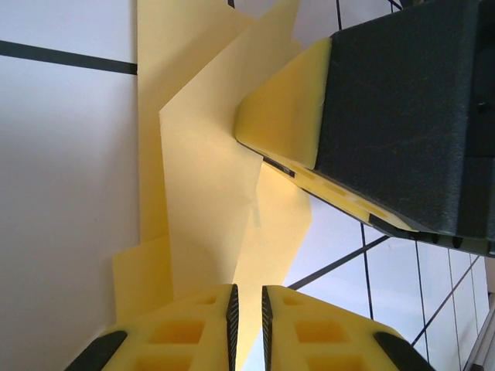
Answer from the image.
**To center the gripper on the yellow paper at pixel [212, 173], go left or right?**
left

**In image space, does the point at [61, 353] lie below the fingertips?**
yes

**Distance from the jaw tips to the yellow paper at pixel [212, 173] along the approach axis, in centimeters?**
3.9

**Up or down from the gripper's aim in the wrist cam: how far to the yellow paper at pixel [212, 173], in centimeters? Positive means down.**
-2.5

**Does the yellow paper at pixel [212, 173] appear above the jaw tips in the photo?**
yes

